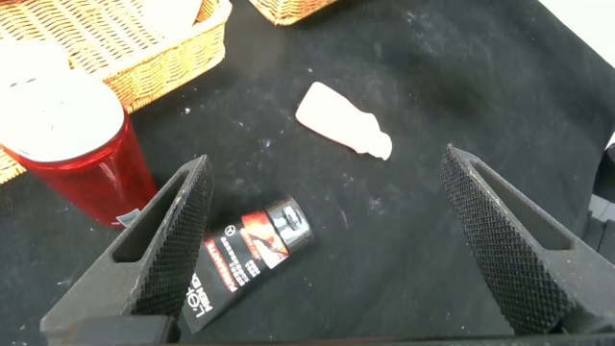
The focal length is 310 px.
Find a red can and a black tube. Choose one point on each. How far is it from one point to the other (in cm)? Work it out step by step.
Red can: pixel (69, 139), depth ≈ 14.5 cm
Black tube: pixel (244, 249), depth ≈ 25.9 cm
Offset across the image ≈ 10.1 cm
Depth offset = 25.9 − 14.5 = 11.4 cm
Total distance = √(offset across the image² + depth offset²) = √(10.1² + 11.4²) = 15.2 cm
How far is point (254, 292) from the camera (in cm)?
27.9
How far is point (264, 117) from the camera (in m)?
0.351
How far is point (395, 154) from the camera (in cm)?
38.2
